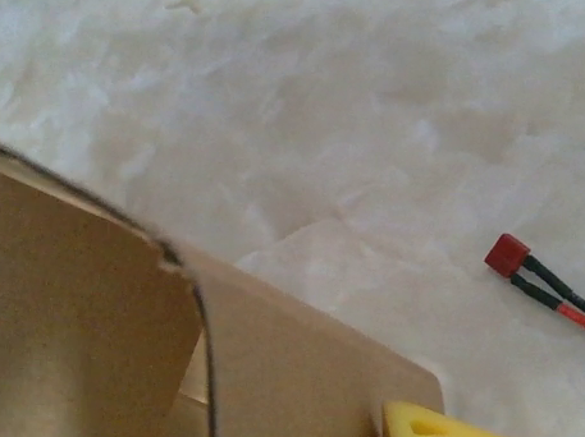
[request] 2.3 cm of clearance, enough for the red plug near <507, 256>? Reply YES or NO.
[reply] YES
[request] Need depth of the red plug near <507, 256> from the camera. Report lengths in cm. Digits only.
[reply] 18.3
